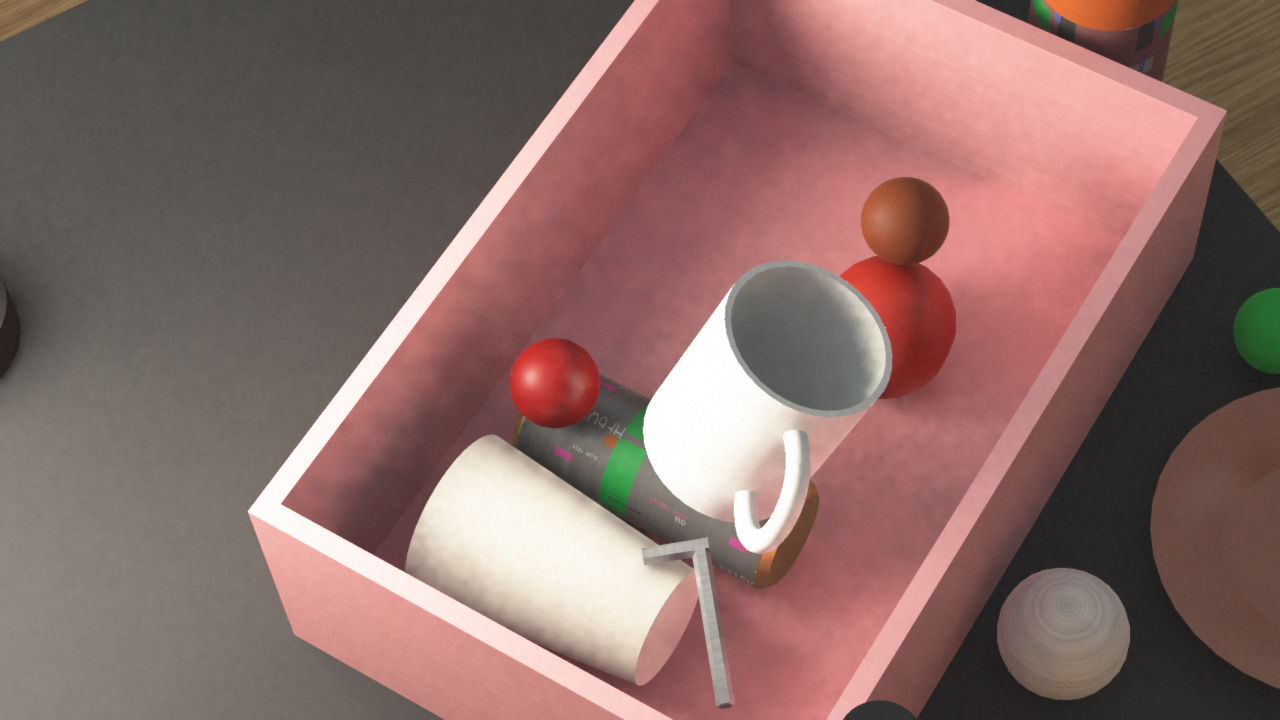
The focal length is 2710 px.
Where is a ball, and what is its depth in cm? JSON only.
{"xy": [1063, 633], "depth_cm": 114.0}
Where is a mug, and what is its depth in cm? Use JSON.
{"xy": [747, 426], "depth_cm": 110.3}
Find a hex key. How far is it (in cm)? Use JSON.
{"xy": [707, 605], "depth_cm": 113.3}
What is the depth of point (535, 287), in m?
1.263
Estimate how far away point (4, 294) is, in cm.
128.1
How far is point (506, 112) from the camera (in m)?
1.359
